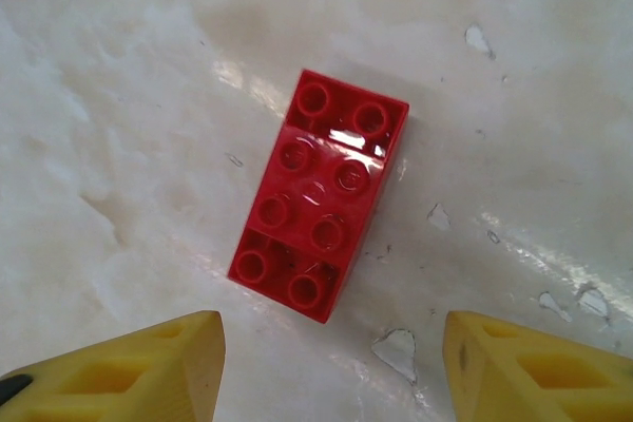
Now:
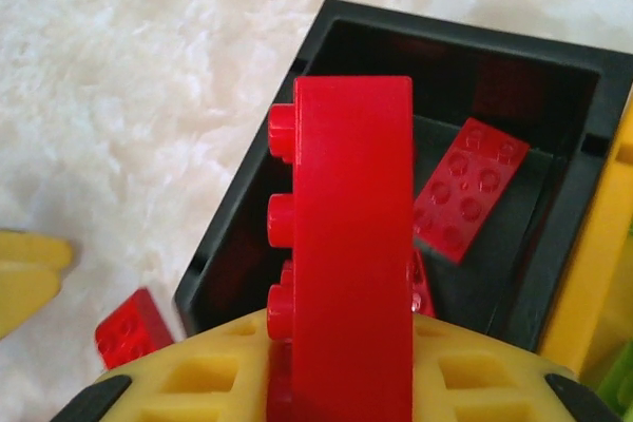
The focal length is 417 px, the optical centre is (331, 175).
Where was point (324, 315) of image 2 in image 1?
moved
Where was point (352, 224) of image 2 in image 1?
moved
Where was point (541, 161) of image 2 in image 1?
out of view
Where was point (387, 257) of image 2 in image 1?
moved
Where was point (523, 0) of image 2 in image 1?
out of view
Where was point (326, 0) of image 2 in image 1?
out of view
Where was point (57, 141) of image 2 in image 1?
out of view
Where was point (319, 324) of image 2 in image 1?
moved
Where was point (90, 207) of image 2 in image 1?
out of view
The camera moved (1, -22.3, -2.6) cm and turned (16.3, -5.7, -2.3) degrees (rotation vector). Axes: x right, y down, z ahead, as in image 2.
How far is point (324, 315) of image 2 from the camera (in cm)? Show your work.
Same point in image 1: it moved, so can't triangulate
Estimated depth ≈ 6.2 cm
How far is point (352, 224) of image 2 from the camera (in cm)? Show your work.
Same point in image 1: it moved, so can't triangulate
Estimated depth ≈ 6.3 cm
